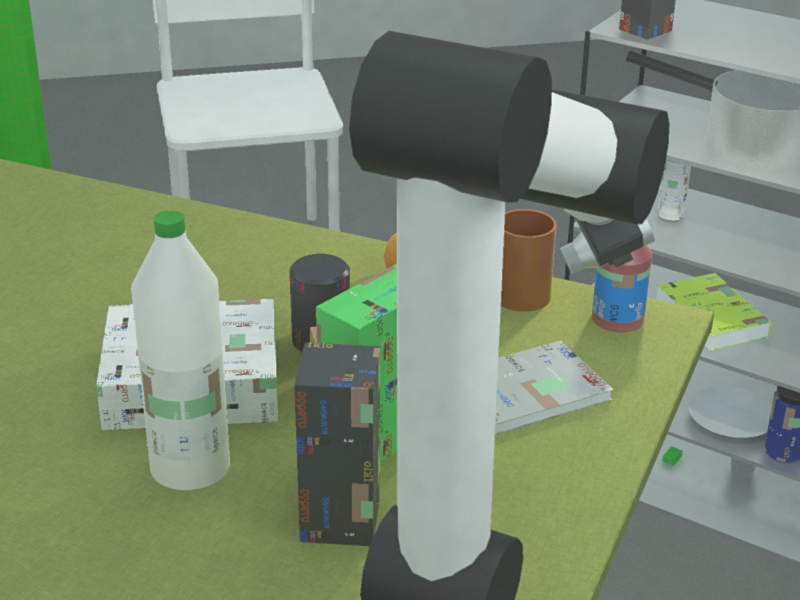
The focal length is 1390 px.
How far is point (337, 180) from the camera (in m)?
3.54
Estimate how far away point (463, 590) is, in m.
1.14
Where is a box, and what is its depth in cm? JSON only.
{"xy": [338, 443], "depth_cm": 136.5}
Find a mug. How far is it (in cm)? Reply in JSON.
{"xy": [527, 260], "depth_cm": 178.6}
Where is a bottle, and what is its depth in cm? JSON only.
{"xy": [622, 293], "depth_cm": 175.6}
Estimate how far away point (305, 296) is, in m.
1.69
